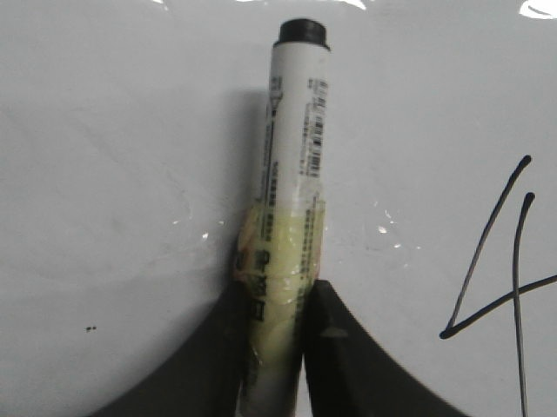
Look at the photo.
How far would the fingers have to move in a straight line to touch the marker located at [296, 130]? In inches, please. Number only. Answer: 2.0
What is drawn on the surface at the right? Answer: Black lines resembling a 4
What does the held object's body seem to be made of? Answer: It seems to be made of plastic.
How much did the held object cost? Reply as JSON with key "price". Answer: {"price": "can't tell from the photo"}
